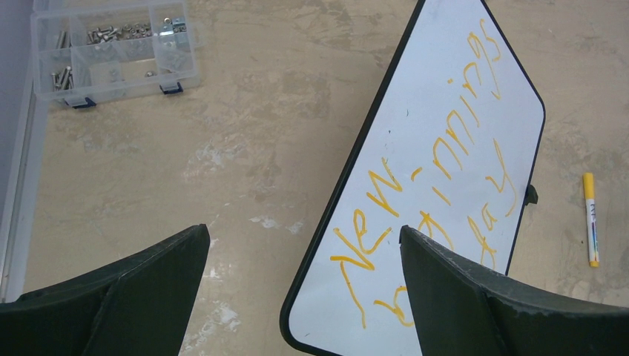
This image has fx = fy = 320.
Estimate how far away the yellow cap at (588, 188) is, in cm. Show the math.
Real size ≈ 4.0 cm
Edge pixels: (588, 172), (589, 198)
Size in pixels = √((589 - 588)² + (198 - 172)²) = 26 px
Depth = focal length · real size / size in pixels = 320 · 4.0 / 26 = 49.2 cm
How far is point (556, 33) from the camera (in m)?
0.573
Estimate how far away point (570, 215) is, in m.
0.470
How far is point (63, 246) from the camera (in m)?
0.385
